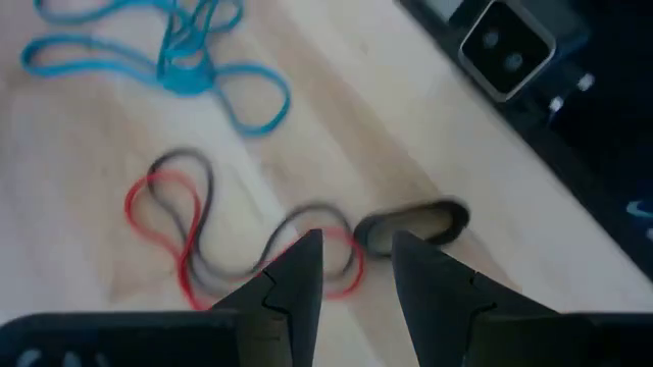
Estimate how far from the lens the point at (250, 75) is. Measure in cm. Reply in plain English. The point at (250, 75) sits about 19.6 centimeters away.
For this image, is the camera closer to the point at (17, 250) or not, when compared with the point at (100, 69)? Yes.
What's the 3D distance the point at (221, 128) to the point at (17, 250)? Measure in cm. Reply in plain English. Straight line: 11.0 centimeters.
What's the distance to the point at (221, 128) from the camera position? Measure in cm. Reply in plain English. Looks like 18.2 centimeters.
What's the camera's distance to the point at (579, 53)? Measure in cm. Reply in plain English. Around 16.4 centimeters.
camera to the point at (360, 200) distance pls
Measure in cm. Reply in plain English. Estimated at 17.6 centimeters.
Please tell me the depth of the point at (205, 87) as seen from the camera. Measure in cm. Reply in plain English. 19.0 centimeters from the camera.
